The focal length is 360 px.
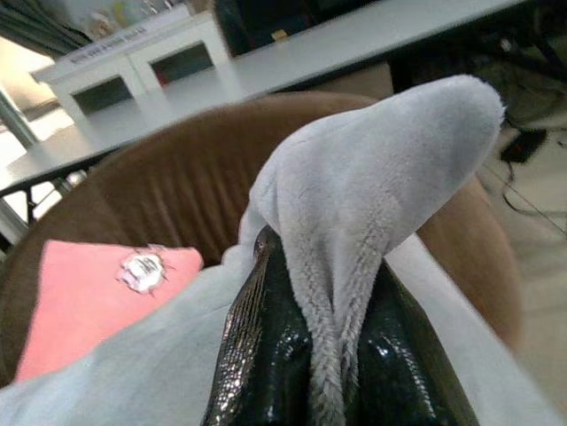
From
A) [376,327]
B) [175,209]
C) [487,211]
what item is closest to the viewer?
[376,327]

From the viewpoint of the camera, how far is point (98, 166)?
2.447 feet

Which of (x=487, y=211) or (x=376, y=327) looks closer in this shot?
(x=376, y=327)

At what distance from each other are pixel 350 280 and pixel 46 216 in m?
0.791

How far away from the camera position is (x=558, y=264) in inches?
38.52

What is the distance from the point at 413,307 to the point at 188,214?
0.668 m

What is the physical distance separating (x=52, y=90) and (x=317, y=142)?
1600 mm

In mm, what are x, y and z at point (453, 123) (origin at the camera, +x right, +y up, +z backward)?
(32, 16, -66)

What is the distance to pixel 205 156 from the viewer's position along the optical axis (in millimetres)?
685

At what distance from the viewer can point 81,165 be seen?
2.785 feet

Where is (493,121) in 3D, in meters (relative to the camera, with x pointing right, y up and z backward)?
(0.039, 0.016, -0.066)

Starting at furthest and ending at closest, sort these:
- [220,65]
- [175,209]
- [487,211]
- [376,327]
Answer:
1. [220,65]
2. [175,209]
3. [487,211]
4. [376,327]

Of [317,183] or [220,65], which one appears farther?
[220,65]

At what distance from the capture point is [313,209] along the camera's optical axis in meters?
0.070

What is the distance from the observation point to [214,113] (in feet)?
2.335

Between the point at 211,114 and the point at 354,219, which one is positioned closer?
the point at 354,219

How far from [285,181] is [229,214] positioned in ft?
2.014

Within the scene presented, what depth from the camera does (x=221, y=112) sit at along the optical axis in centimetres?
70.6

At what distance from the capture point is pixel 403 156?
6.7 centimetres

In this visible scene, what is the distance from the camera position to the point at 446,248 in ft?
1.404

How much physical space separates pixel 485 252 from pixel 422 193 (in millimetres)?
404

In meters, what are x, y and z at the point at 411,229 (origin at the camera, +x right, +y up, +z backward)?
(0.025, -0.004, -0.069)

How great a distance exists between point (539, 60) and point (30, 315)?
1.262 m
